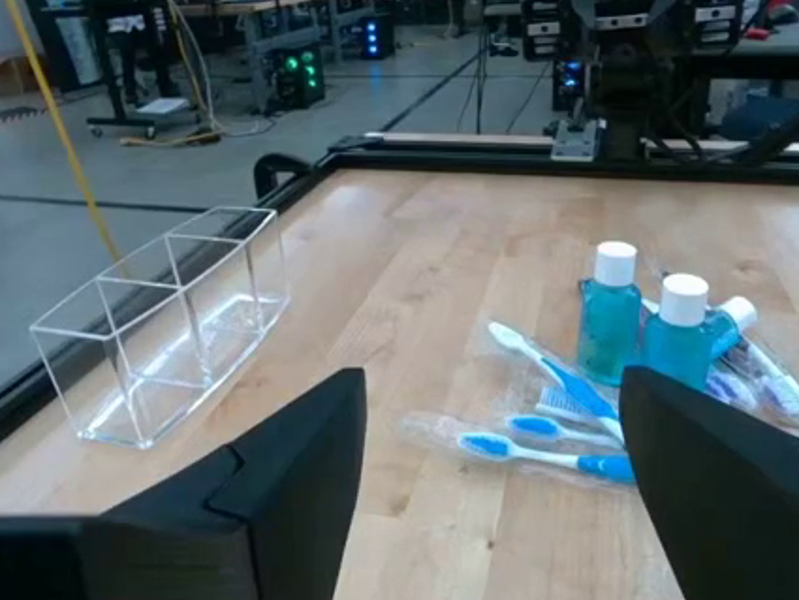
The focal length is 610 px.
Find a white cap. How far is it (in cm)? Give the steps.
Location: (685, 290)
Endpoints: (681, 326), (686, 276)
Apparent span = √((686 − 681)² + (326 − 276)²) = 50 px
Real span ≈ 2.7 cm
Distance from the camera = focal length × real span ÷ apparent span = 610 × 2.7 ÷ 50 = 32.9 cm
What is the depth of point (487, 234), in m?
0.603
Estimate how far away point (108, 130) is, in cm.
443.9
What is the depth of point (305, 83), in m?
4.528
